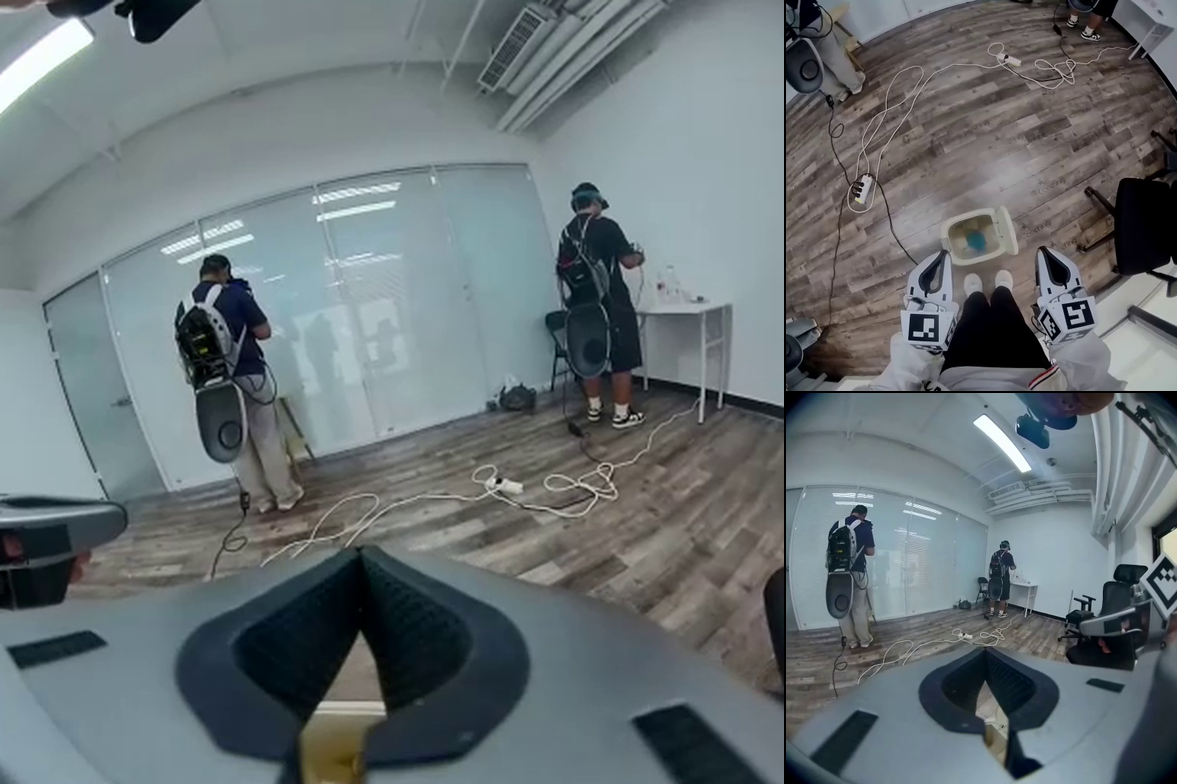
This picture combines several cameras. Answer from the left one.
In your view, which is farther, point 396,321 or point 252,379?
point 396,321

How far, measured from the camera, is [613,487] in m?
1.243

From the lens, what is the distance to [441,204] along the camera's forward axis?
7.914 ft

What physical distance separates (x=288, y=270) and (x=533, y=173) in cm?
267.5

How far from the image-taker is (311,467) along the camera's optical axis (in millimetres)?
2373

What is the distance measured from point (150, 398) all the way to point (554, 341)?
404.4cm

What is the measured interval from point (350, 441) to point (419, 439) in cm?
64.2

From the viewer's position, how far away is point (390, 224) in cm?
237.2

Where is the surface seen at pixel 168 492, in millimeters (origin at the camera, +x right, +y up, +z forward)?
(-2232, -1017, 2296)

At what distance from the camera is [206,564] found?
127.3 cm

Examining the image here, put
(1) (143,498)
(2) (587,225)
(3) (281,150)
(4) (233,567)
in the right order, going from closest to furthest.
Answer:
(4) (233,567) → (2) (587,225) → (3) (281,150) → (1) (143,498)

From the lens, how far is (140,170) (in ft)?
5.692

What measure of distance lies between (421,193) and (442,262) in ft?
2.215

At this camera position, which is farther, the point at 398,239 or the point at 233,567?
the point at 398,239

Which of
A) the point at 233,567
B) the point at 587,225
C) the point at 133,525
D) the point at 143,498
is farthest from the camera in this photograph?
the point at 143,498

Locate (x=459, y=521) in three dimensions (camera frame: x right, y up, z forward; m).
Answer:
(0.344, -0.632, 1.336)

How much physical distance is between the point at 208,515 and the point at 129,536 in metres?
0.733

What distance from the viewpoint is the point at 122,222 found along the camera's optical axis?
71.10 inches

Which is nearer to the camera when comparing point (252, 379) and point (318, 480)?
point (252, 379)

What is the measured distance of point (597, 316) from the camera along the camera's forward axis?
1.642 meters

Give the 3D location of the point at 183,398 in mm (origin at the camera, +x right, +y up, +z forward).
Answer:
(-1908, -51, 2250)

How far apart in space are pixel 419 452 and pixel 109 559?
8.166 feet

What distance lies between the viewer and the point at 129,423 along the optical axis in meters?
2.170
